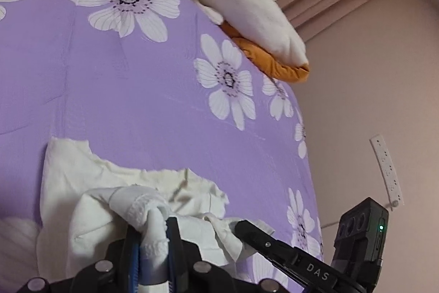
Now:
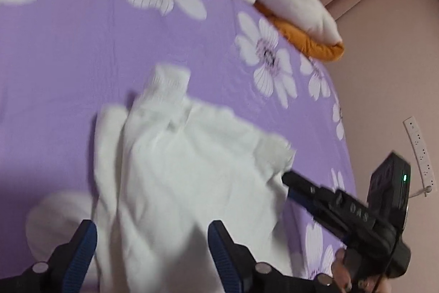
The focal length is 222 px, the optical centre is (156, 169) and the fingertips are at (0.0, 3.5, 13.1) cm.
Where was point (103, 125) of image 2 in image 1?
[51, 157]
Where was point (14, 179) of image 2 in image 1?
out of view
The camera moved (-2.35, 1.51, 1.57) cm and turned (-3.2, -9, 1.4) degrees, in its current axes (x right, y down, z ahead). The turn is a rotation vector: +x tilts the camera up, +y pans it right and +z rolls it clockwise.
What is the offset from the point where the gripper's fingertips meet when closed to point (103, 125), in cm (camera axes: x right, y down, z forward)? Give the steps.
In image 1: (51, 157)
Lens distortion: large, but it mostly cancels out here
Without the rotation = (51, 157) rotated by (3.2, 9, -1.4) degrees = (90, 148)
Disparity in y = 148 − 125 = 23 px
Pixels from centre = 148 − 169 = -21 px
Depth = (focal length × move down − pixels from centre × move ahead) ÷ disparity = (222 × 1.51 − (-21) × 1.57) ÷ 23 = (335.22 − (-32.97)) ÷ 23 = 368.19 ÷ 23 = 16.0 cm
Right of the camera ≈ -4.0 cm
Down from the camera ≈ -3.3 cm
From the fingertips = (right, down, depth) − fingertips = (-4.0, -3.3, 16.0) − (0.0, 3.5, 13.1) = (-4.0, -6.8, 2.9) cm
Between the fingers? no
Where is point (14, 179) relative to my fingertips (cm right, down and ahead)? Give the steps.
In image 1: out of view, so can't triangulate
Depth ≈ 12.7 cm
Right of the camera ≈ -9.6 cm
Down from the camera ≈ 0.7 cm
From the fingertips = (right, down, depth) − fingertips = (-9.6, 0.7, 12.7) − (0.0, 3.5, 13.1) = (-9.6, -2.8, -0.4) cm
Between the fingers? no
